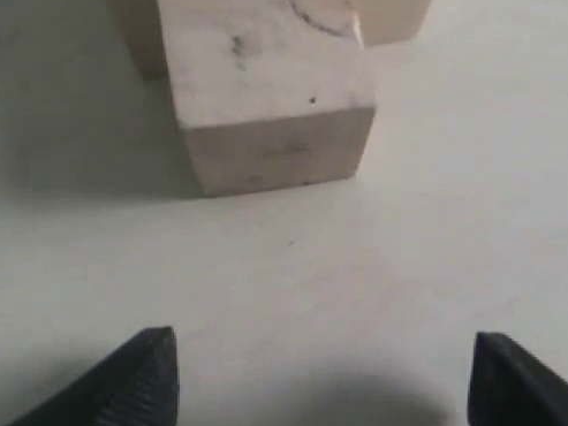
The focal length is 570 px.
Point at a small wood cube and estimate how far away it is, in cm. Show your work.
Position in the image: (264, 80)
Edges: (171, 89), (368, 58)
Apparent size = sqrt((368 - 171)^2 + (89 - 58)^2) = 199 px
Real size ≈ 4.0 cm
Depth = focal length * real size / apparent size = 570 * 4.0 / 199 = 11.5 cm
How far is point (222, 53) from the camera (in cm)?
11.3
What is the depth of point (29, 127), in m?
0.146
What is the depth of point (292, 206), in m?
0.145
